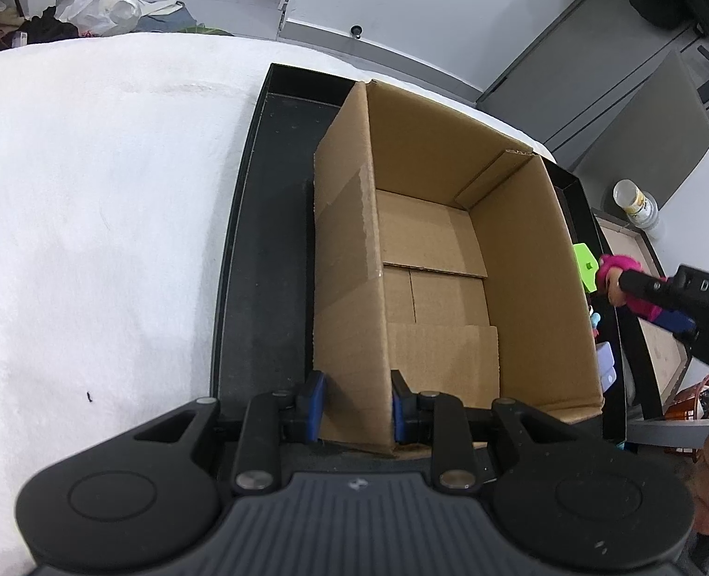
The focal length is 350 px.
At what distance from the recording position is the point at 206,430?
0.252ft

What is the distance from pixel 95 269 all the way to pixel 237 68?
230 millimetres

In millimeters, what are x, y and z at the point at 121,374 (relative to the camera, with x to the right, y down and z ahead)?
(-132, 48, 159)

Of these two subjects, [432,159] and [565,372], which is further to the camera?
[432,159]

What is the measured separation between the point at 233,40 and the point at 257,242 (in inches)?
9.90

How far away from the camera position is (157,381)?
0.167 m

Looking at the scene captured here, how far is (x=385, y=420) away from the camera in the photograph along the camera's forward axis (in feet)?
0.374

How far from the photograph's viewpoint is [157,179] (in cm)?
20.9

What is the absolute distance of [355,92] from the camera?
7.09 inches

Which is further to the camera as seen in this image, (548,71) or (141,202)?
(548,71)

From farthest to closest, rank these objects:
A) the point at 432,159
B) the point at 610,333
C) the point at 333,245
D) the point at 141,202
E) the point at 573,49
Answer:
the point at 573,49 > the point at 610,333 > the point at 432,159 > the point at 141,202 > the point at 333,245

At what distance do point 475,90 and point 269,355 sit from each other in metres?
1.558

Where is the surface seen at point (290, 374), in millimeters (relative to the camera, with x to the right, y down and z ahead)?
(-38, 52, 201)

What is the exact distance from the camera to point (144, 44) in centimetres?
24.1

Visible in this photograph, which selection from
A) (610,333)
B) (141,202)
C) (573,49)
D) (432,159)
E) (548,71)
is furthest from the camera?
(548,71)

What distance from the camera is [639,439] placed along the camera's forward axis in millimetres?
404

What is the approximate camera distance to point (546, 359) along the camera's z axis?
0.203 meters

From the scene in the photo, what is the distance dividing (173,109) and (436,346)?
0.279 m

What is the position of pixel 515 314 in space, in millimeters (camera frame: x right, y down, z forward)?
(118, 19, 236)

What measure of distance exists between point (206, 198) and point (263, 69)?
168mm

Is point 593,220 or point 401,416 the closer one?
point 401,416

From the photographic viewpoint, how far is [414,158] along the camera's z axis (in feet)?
0.770

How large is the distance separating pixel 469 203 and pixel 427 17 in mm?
1187
